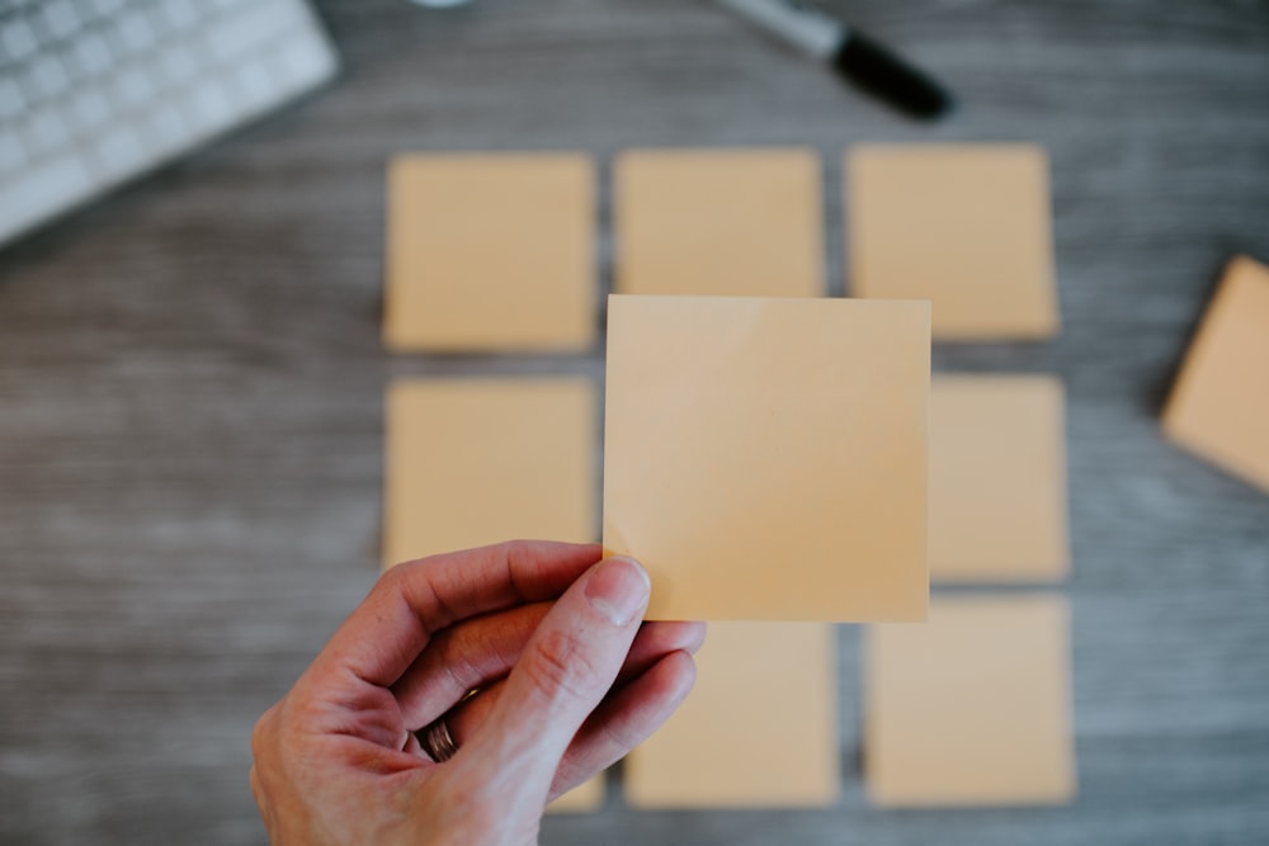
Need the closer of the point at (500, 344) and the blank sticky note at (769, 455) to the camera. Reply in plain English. Between the point at (500, 344) and the blank sticky note at (769, 455), the one more in the foreground is the blank sticky note at (769, 455).
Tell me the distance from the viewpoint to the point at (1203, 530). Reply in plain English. From where the picture was taken, the point at (1203, 530) is about 36.7 cm away.
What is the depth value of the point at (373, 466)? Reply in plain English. The z-distance from the camera to the point at (373, 466) is 36.9 cm.
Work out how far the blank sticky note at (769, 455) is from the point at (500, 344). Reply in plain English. Taking depth into account, the blank sticky note at (769, 455) and the point at (500, 344) are 14.6 cm apart.
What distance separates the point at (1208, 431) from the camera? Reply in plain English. The point at (1208, 431) is at a depth of 36.3 cm.
